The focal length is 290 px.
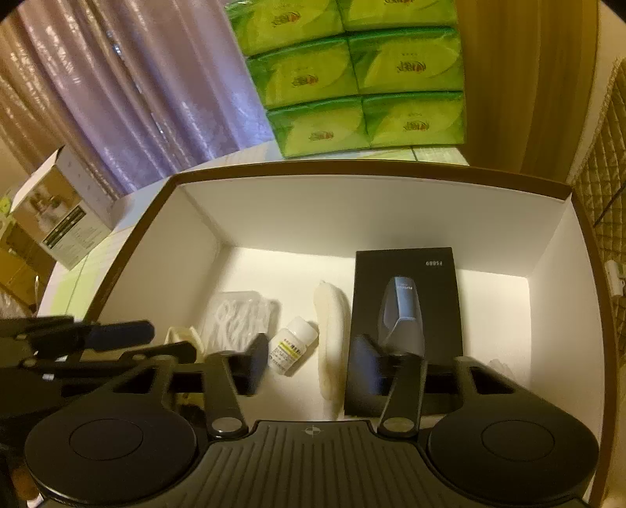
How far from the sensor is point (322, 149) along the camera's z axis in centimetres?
38.6

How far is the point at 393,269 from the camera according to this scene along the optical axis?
0.22 metres

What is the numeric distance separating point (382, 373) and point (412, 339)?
4.23 inches

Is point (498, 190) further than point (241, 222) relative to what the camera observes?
No

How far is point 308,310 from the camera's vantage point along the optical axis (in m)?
0.27

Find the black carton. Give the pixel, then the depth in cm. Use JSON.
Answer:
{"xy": [407, 308], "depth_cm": 19.8}

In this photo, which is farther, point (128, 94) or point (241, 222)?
point (128, 94)

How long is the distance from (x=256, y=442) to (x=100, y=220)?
0.54m

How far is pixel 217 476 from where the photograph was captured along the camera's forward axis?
0.04m

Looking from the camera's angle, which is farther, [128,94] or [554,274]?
[128,94]

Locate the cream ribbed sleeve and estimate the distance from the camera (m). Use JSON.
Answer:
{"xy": [333, 335], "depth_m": 0.243}

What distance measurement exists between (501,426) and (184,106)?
1374 mm

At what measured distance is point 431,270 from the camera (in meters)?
0.21

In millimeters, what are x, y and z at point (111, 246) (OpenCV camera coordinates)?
(-351, -41, 423)

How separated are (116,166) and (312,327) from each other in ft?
4.87

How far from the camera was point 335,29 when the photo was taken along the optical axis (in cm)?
24.6

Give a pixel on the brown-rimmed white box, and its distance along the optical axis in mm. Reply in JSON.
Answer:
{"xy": [391, 211], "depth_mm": 214}

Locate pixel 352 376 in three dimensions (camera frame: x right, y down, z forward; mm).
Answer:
(27, 72, 186)

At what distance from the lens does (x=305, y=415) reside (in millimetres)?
217

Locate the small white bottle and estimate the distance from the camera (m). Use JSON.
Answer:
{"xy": [294, 345], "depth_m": 0.230}

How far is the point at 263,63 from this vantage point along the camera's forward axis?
292 mm

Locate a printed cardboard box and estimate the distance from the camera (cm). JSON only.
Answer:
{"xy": [63, 215], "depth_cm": 36.3}
